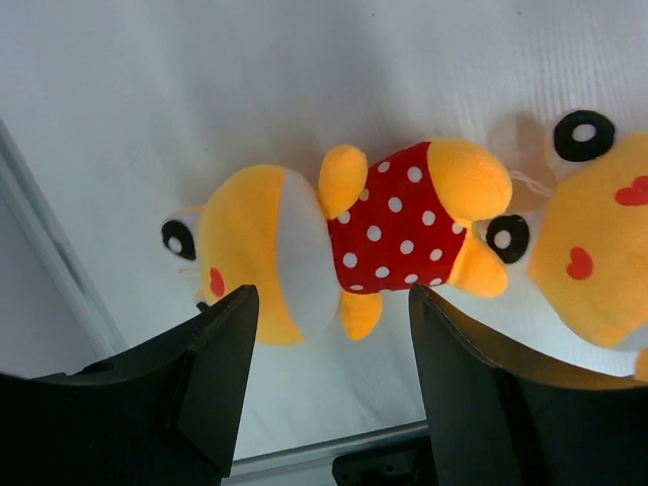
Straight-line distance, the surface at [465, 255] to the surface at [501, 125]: 91 mm.
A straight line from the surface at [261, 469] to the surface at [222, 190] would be 275 mm long.
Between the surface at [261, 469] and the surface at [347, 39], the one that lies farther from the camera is the surface at [261, 469].
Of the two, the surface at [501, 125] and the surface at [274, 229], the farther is the surface at [501, 125].
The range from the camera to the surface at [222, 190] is 214 mm.
